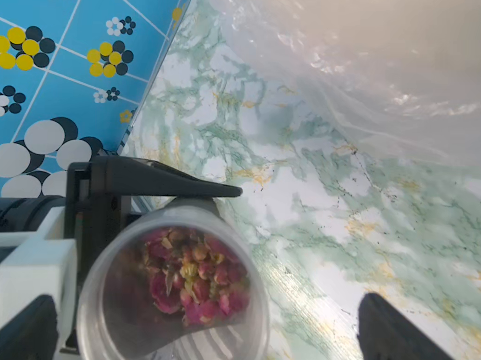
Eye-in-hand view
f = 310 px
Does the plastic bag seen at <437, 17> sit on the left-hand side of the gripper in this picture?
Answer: No
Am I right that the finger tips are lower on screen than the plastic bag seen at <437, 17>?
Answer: Yes
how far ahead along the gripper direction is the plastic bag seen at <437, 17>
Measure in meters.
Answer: 0.046 m
